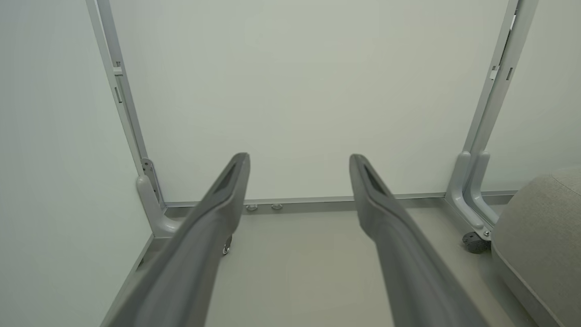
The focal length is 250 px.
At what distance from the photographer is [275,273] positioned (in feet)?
2.098

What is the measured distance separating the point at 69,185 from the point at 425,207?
0.930 meters

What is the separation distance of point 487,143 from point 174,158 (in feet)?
2.943

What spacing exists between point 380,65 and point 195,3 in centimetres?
43.8

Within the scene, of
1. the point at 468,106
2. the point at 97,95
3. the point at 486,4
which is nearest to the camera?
the point at 97,95

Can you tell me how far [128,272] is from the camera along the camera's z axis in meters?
0.538

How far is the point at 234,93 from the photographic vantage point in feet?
1.971

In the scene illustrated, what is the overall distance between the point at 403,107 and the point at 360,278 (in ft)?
1.472

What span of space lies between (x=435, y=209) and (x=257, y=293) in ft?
2.058

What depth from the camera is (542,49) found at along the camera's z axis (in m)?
0.593

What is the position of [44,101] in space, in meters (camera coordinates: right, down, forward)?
(-0.341, -0.085, 0.329)

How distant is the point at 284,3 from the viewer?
1.681 ft

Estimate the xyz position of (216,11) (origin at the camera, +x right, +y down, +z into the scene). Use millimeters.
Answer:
(-156, -321, 509)

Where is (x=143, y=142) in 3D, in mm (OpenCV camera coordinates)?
(-378, -55, 642)

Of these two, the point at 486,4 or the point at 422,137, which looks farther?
the point at 422,137

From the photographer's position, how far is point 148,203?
59.4 cm

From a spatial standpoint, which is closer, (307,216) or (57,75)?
(57,75)

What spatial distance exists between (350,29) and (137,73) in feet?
1.631

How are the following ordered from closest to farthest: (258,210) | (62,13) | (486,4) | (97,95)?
1. (62,13)
2. (97,95)
3. (486,4)
4. (258,210)

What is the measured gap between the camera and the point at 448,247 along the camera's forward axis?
2.321 ft

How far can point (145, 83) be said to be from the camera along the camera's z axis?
57.1cm

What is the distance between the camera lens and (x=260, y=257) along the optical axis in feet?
2.230

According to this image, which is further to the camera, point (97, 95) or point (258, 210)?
point (258, 210)
